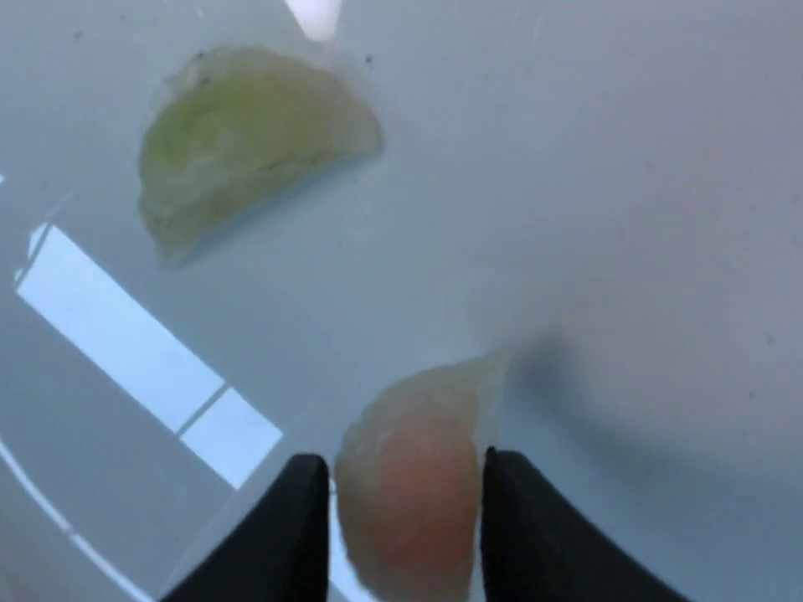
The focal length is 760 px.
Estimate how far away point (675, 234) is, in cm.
13.2
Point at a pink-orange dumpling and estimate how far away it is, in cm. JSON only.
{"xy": [412, 493], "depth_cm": 11.5}
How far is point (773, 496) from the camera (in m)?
0.141
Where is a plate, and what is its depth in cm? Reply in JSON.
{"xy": [661, 209], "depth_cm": 13.2}
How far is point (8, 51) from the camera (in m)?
0.156
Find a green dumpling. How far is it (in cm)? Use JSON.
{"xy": [243, 143], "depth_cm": 14.3}
